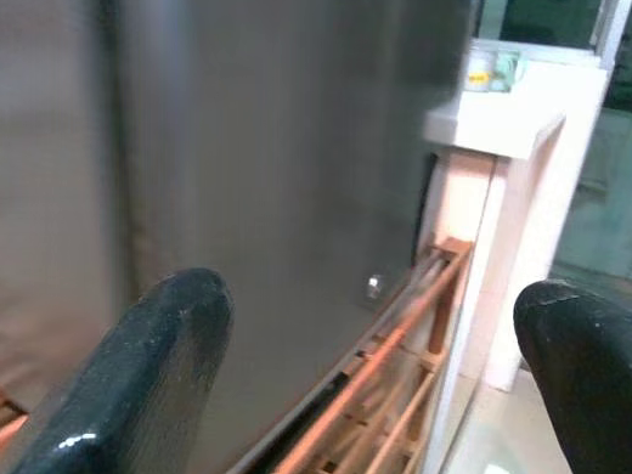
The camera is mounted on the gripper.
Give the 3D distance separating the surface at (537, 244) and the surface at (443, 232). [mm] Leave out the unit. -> 525
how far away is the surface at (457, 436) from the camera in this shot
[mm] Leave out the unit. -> 1074
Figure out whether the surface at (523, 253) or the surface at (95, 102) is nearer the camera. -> surface at (95, 102)
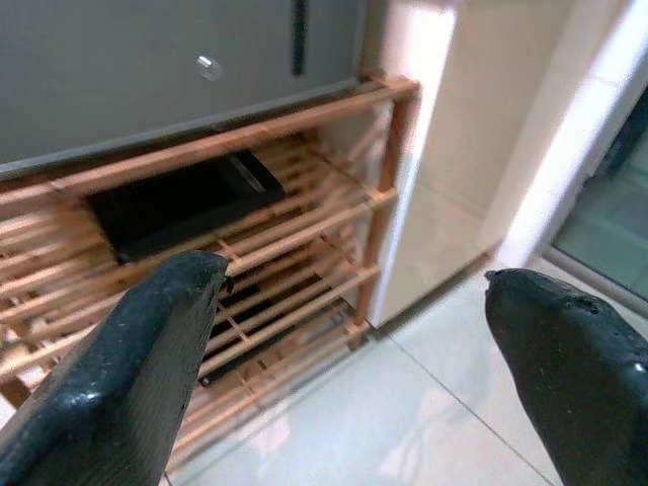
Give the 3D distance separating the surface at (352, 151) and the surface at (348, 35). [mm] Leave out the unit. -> 206
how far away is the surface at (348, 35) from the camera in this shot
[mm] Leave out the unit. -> 499
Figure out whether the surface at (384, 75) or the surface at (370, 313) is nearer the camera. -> surface at (384, 75)
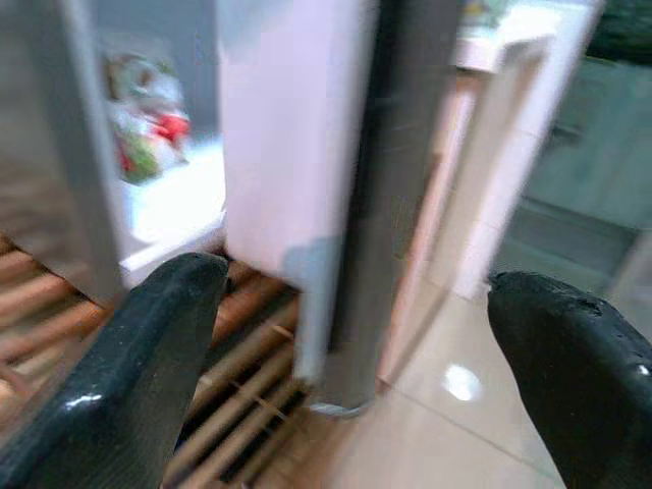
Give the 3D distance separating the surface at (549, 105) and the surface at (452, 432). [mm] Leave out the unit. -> 850
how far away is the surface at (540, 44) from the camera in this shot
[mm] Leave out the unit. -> 982
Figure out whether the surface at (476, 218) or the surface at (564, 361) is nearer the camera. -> surface at (564, 361)
